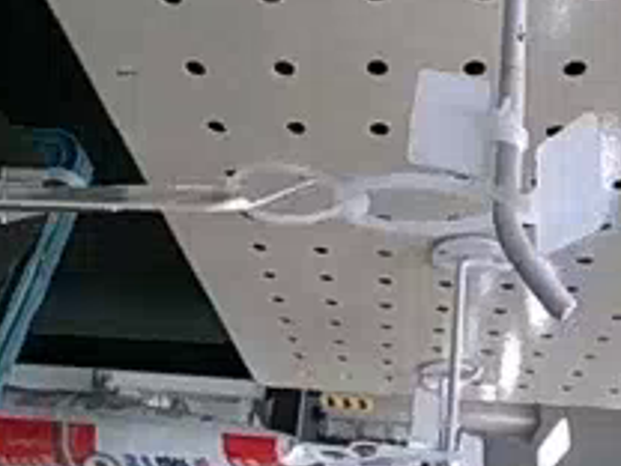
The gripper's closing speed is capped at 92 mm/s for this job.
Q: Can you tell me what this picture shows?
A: It shows a close-up of a pale panel dotted with dark holes, with metal rods, clear plastic rings and blank white tags in front of it, and red and white packaging at the bottom.
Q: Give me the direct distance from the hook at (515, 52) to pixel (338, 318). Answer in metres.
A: 0.259
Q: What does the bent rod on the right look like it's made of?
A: Metal, possibly painted or coated
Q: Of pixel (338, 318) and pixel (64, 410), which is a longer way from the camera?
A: pixel (338, 318)
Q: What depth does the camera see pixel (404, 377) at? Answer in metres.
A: 0.443
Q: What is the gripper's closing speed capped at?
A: 92 mm/s
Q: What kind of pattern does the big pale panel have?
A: It has rows of evenly spaced dark round holes.
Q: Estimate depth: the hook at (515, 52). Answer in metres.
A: 0.119
